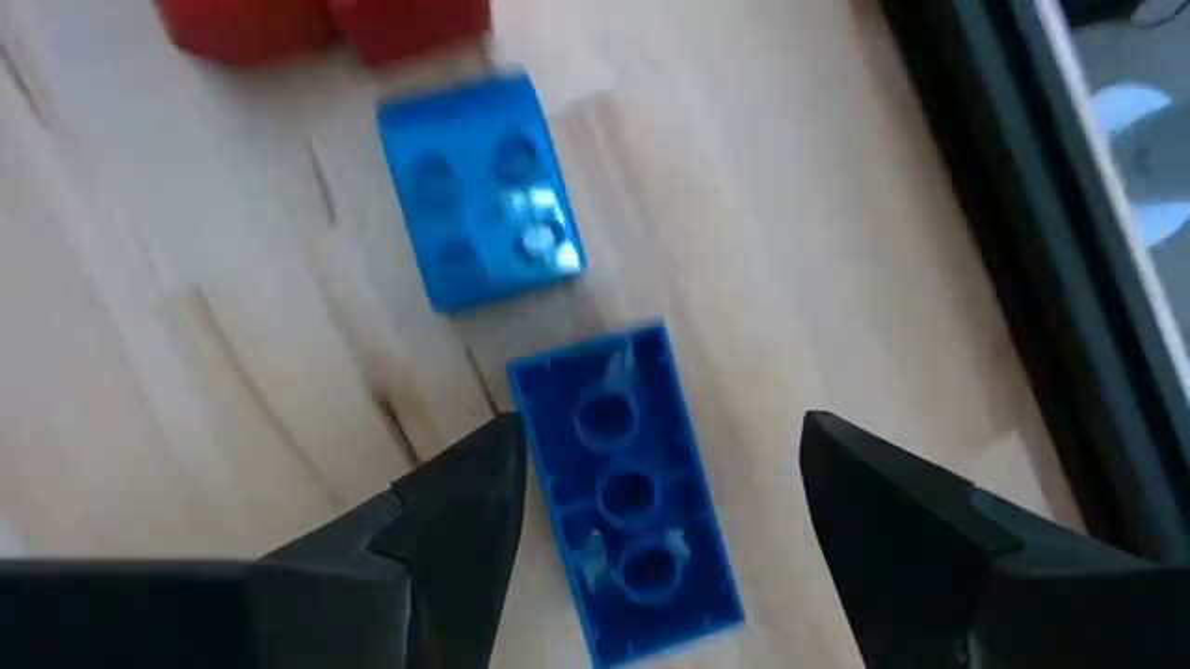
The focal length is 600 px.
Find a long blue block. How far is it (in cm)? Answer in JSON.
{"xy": [623, 493], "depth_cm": 11.5}
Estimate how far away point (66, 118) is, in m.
0.126
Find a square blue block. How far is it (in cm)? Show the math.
Pixel: (480, 186)
Edges: (451, 88), (511, 295)
Size in the image = √((511 − 451)² + (295 − 88)²) = 216 px
Physical size ≈ 4.3 cm
Depth = focal length × physical size / size in the image = 600 × 4.3 / 216 = 11.9 cm
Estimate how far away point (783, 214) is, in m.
0.143
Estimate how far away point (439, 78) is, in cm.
13.4
